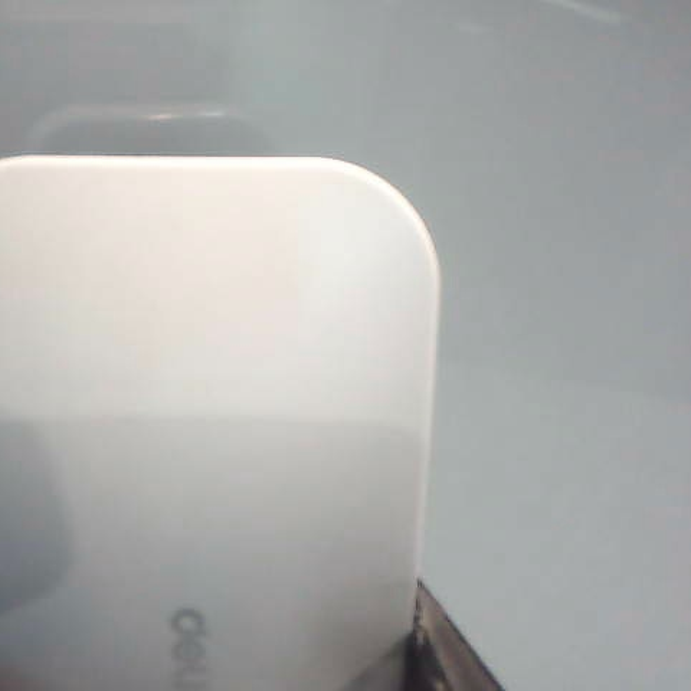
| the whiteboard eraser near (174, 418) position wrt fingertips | left by 0.3 cm, up by 2.8 cm, forward by 0.7 cm |
